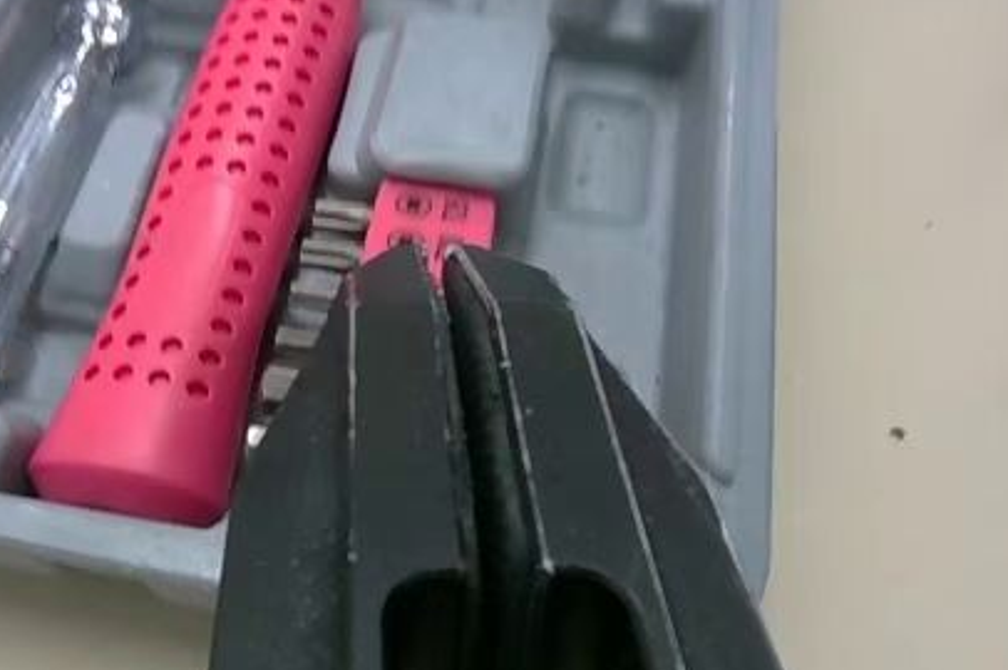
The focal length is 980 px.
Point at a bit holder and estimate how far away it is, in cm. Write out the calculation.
Position in the image: (423, 209)
Opposite edges: (370, 222), (489, 246)
Size in the image = sqrt((489 - 370)**2 + (246 - 222)**2) = 121 px
Physical size ~ 1.5 cm
Distance from the camera = focal length * physical size / size in the image = 980 * 1.5 / 121 = 12.1 cm
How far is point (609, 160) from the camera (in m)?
0.140
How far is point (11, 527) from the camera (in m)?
0.099
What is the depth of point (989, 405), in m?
0.122
